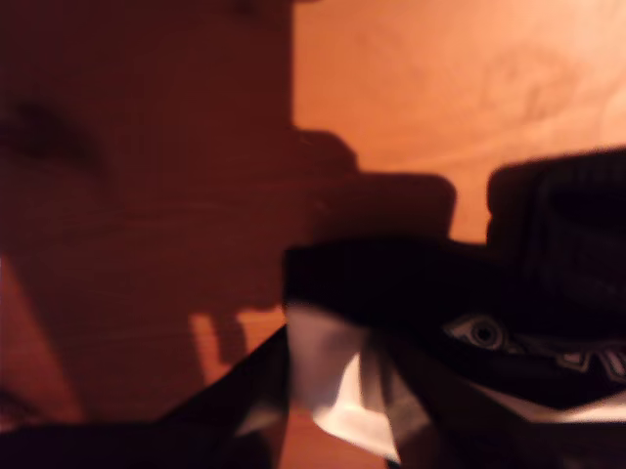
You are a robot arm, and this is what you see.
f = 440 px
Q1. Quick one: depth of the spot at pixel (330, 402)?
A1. That's 5 in.

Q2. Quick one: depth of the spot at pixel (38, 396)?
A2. That's 10 in.

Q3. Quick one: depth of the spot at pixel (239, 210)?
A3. That's 6 in.

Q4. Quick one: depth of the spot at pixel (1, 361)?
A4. That's 9 in.

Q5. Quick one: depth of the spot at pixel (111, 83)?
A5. That's 5 in.

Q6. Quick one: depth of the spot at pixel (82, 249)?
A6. That's 7 in.

